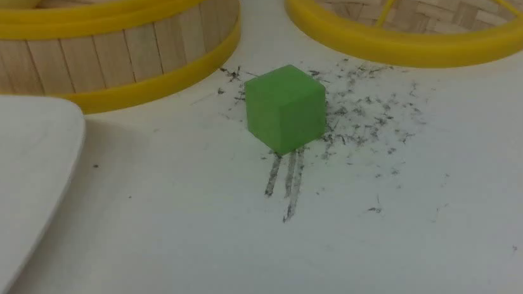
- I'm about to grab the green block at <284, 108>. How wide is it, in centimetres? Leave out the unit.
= 4.8
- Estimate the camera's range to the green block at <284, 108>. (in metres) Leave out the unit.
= 0.320
